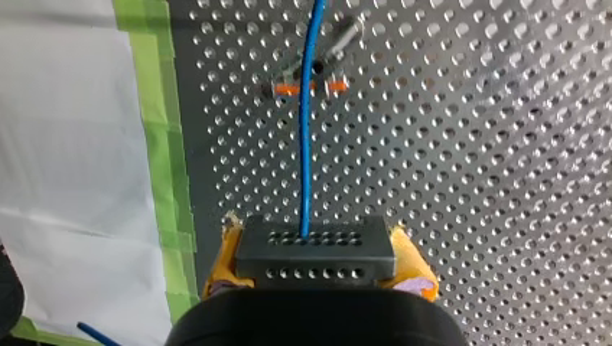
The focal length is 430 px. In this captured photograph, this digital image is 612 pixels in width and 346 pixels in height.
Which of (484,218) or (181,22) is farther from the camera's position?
(484,218)

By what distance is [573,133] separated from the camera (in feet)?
1.083

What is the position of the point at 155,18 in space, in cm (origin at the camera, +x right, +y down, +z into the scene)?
(-12.8, -14.0, 36.5)

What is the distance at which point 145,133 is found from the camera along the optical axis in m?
0.425

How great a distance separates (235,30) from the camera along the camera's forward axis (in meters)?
0.354

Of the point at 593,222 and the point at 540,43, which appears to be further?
the point at 593,222

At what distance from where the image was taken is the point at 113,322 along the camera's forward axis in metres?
0.585

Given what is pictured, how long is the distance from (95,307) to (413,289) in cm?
57.7

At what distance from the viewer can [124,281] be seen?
541mm

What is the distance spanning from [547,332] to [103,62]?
493mm

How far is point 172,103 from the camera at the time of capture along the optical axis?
1.313ft

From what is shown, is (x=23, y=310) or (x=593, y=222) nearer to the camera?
(x=593, y=222)

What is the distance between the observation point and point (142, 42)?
379mm

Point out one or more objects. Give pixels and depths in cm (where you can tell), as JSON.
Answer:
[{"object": "orange-marked clip", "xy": [311, 87]}, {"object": "dark connector block", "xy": [315, 250], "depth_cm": 11.2}, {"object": "cable", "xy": [305, 130]}]

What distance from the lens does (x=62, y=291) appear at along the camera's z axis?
1.935ft

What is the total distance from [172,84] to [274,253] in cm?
32.1

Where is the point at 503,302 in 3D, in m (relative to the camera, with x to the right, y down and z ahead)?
(0.188, 0.113, 0.420)

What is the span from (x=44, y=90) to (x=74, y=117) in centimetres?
3.8
